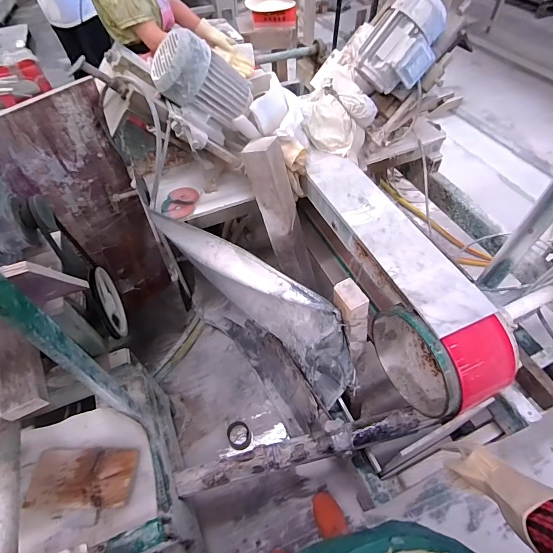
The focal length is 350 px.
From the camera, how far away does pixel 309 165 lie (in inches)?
39.10

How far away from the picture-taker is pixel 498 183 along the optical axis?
2228 millimetres

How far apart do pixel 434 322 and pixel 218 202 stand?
2.217ft

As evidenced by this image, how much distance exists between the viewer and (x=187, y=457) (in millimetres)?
1190

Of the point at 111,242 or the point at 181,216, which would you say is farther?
the point at 111,242

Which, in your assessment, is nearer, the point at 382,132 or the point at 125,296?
the point at 382,132

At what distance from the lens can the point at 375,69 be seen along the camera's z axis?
96.8cm

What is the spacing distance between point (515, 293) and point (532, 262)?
0.399ft

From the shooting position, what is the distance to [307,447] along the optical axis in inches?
36.38

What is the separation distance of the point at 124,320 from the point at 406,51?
1.079 m

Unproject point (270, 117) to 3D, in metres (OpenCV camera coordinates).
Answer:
(-0.016, -0.427, 0.933)

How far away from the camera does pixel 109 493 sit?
2.509 ft

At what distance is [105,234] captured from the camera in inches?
47.55

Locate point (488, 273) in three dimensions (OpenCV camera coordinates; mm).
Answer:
(710, -11, 1159)

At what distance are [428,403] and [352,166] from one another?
0.655 meters

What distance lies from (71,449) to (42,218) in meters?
0.569

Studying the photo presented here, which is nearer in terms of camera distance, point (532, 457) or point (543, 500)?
point (543, 500)

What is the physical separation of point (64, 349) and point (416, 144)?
116.1cm

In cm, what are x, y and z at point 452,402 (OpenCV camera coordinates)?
(35.5, 25.4, 69.9)

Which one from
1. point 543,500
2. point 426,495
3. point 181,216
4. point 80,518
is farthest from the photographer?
point 426,495

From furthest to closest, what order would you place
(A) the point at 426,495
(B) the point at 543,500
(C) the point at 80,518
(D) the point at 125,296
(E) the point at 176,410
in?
(D) the point at 125,296
(E) the point at 176,410
(A) the point at 426,495
(C) the point at 80,518
(B) the point at 543,500

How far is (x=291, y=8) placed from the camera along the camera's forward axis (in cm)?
182.6

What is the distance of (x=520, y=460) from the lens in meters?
1.211
